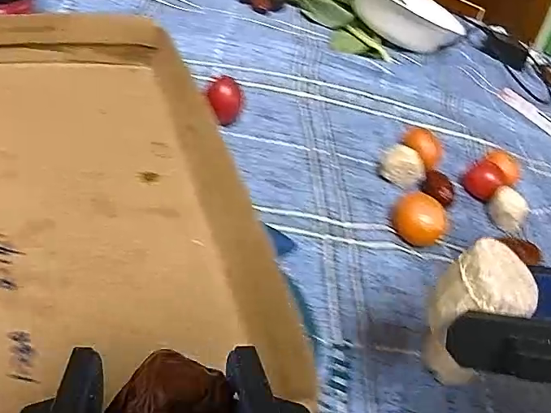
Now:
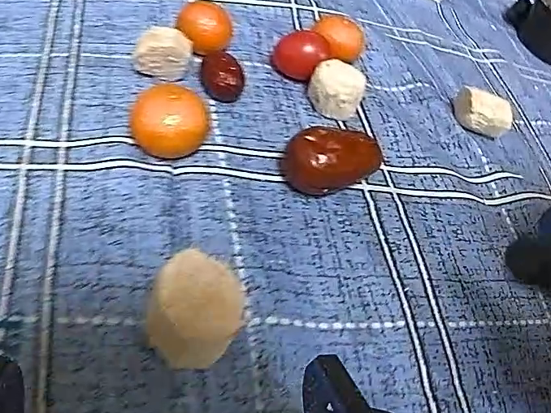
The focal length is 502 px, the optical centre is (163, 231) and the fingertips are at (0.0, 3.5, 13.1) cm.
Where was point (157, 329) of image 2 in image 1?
[434, 358]
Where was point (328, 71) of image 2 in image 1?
[505, 195]
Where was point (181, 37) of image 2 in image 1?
[416, 156]
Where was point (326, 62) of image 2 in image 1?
[502, 187]
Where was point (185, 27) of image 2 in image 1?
[415, 147]
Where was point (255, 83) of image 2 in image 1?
[456, 197]
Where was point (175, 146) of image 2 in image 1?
[427, 238]
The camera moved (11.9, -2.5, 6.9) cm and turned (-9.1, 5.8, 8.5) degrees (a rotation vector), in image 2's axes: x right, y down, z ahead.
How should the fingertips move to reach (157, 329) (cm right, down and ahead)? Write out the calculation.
Same point in image 1: (434, 358)
Lens distortion: too large to triangulate
Depth ≈ 15.8 cm
Right of the camera = (x - centre x) * depth / focal length = (157 - 163) * 15.8 / 502 = -0.2 cm
Down from the camera = (y - centre y) * depth / focal length = (329 - 231) * 15.8 / 502 = 3.1 cm
From the fingertips = (right, down, depth) - fingertips = (-0.2, 3.1, 15.8) - (0.0, 3.5, 13.1) = (-0.2, -0.4, 2.7) cm
Would closing now pinch that exact spot? no
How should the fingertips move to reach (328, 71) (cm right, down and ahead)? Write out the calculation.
Same point in image 1: (505, 195)
Lens distortion: too large to triangulate
Depth ≈ 24.0 cm
Right of the camera ≈ 8.6 cm
Down from the camera ≈ -8.3 cm
From the fingertips = (right, down, depth) - fingertips = (8.6, -8.3, 24.0) - (0.0, 3.5, 13.1) = (8.6, -11.8, 10.9) cm
Would closing now pinch that exact spot? no
